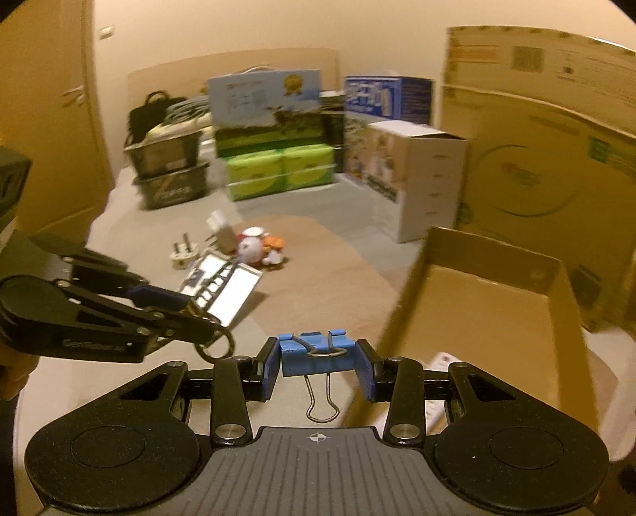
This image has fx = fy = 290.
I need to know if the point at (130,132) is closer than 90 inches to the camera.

Yep

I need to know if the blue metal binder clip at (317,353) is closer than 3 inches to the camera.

Nope

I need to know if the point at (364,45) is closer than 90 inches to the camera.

Yep

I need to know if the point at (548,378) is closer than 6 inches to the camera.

Nope

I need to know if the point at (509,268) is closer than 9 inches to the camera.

Nope

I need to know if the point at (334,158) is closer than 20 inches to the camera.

Nope

